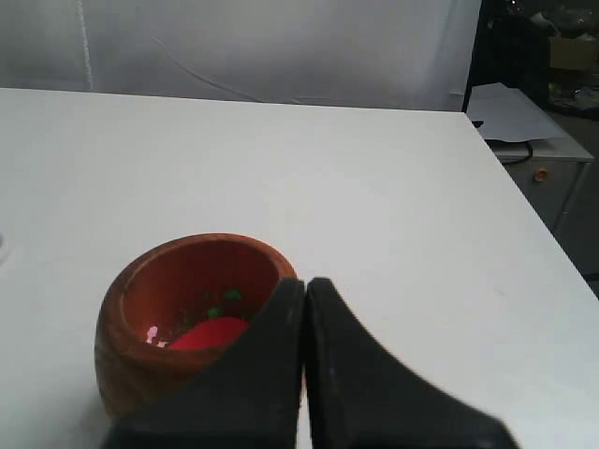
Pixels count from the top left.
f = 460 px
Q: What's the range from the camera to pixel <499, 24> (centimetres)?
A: 325.7 centimetres
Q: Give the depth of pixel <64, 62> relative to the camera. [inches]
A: 28.2 inches
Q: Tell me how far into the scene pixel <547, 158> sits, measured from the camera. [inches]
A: 37.0 inches
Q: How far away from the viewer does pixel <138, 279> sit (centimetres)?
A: 21.2 centimetres
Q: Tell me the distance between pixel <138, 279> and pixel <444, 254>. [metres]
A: 0.291 metres
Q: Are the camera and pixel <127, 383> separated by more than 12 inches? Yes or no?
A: no
